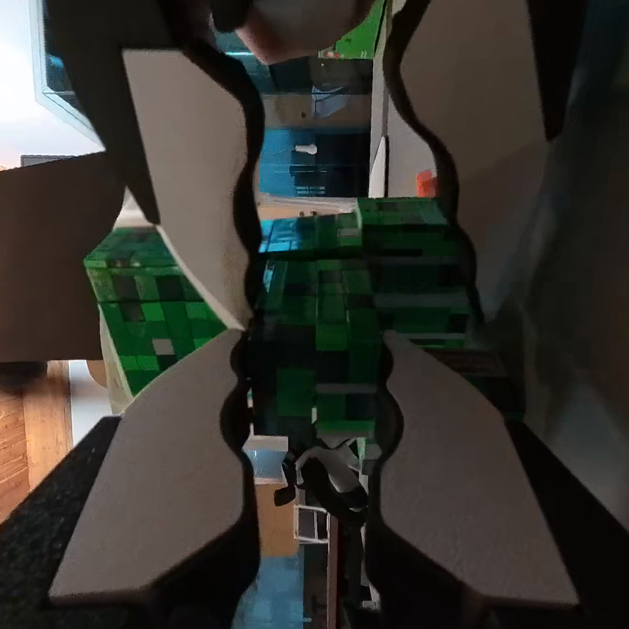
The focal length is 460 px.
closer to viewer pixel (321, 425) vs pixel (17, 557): pixel (17, 557)
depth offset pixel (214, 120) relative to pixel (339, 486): -43.9 centimetres
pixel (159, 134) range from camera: 11.3 centimetres
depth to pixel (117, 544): 6.4 centimetres
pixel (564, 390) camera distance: 11.8 centimetres
